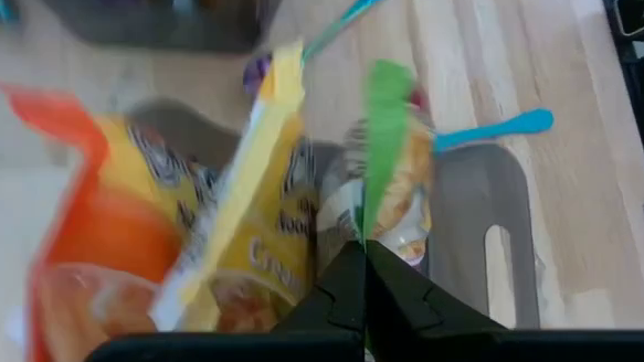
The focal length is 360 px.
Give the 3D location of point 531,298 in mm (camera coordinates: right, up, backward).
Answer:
(155, -87, -259)

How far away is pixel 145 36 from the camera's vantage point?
0.679ft

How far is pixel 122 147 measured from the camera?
0.09 m

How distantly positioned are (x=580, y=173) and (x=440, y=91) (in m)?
0.14

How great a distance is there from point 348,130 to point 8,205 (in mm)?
198

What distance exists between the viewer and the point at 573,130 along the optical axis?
0.31 meters

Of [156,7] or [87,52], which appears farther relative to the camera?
[87,52]

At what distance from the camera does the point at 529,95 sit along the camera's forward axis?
0.30 metres

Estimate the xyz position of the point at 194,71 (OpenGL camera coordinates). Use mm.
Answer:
(-81, 70, -229)

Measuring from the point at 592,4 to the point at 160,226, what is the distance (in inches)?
17.61

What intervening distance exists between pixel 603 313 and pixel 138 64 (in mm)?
381

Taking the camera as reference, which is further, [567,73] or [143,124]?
[567,73]

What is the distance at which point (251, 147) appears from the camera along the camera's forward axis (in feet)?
0.30

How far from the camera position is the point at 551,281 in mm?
267

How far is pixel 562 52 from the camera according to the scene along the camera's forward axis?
327 mm

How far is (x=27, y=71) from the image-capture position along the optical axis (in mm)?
202

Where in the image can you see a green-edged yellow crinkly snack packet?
[394,163]

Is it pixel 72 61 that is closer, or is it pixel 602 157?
pixel 72 61
